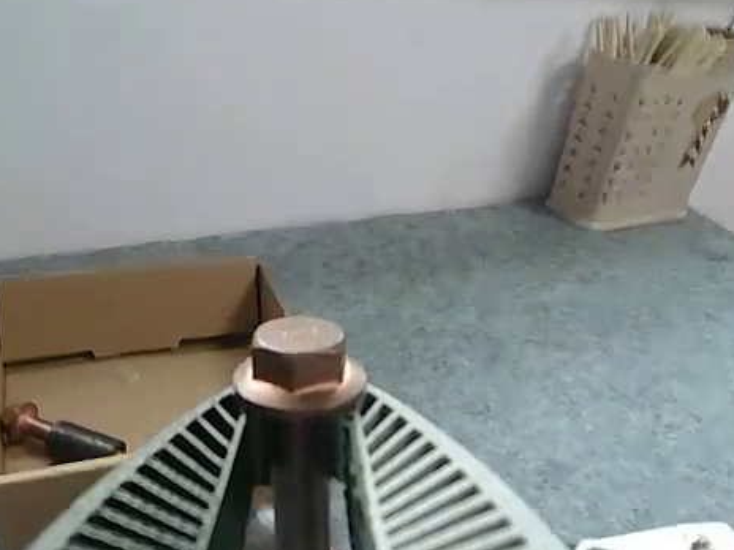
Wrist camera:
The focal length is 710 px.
camera range to point [119, 119] - 48.8cm
depth to point [298, 403] - 11.2cm
farther target (point [431, 305], point [431, 185]) - point [431, 185]
farther of point [401, 56] and point [116, 89] - point [401, 56]
measured depth of point [130, 402] - 38.3cm
